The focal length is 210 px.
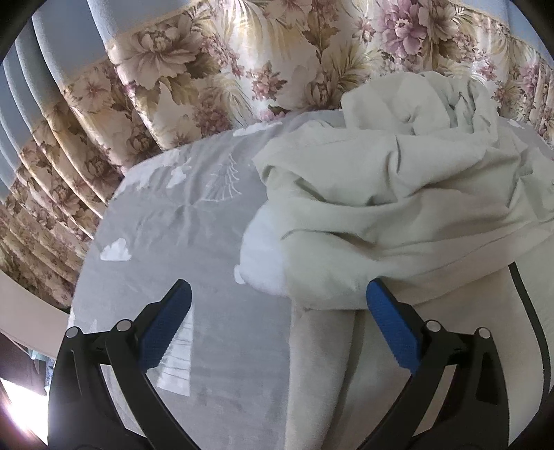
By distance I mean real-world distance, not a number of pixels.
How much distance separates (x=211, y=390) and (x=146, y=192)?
284mm

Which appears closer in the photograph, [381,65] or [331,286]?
[331,286]

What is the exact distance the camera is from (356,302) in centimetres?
11.0

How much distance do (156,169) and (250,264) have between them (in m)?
0.267

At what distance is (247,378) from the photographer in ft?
0.392

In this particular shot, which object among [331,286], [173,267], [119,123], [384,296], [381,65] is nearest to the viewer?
[384,296]

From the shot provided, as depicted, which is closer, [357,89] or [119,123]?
[357,89]

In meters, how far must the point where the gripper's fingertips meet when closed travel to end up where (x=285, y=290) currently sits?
0.030

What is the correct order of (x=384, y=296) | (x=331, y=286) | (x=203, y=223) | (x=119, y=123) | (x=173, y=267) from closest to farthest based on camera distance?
(x=384, y=296)
(x=331, y=286)
(x=173, y=267)
(x=203, y=223)
(x=119, y=123)

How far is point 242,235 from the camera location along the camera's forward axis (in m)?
0.194

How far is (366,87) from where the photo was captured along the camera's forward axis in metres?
0.200

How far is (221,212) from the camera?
219 millimetres

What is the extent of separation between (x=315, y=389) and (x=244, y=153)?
0.267m

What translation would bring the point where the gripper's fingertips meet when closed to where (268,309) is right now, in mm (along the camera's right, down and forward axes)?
(-6, 30, 18)

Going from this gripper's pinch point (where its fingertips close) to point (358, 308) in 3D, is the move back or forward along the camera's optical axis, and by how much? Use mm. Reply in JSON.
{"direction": "back", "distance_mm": 19}

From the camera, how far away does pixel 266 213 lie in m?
0.203

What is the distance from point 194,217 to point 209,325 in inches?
4.76

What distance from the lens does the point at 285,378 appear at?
11.6 centimetres

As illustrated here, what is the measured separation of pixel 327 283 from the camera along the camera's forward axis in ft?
0.382

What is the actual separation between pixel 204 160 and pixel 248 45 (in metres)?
0.183

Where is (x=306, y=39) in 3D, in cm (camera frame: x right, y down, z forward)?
(4.6, -28.3, 23.9)

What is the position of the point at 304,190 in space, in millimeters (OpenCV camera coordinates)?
(19, -22, 145)

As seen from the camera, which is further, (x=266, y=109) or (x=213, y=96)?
(x=213, y=96)

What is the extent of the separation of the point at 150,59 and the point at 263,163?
30.3cm

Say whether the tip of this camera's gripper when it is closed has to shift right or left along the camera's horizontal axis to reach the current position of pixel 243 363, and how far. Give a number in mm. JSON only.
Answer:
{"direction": "left", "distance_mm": 23}

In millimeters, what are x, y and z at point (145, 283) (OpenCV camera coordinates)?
(-136, 64, 186)

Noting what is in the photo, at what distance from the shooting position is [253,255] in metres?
0.179
